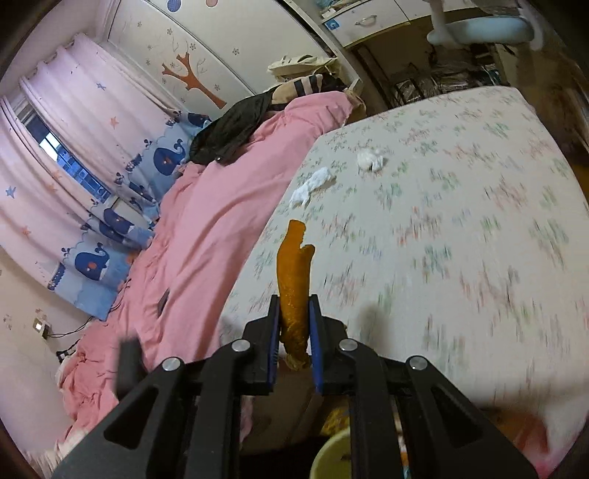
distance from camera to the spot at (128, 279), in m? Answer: 1.037 meters
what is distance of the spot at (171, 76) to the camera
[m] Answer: 1.193 meters
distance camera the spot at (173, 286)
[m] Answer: 0.407 meters
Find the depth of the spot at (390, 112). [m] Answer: 0.399 meters
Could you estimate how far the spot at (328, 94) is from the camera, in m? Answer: 0.670 meters
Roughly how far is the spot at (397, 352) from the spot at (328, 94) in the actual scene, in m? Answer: 0.818 meters
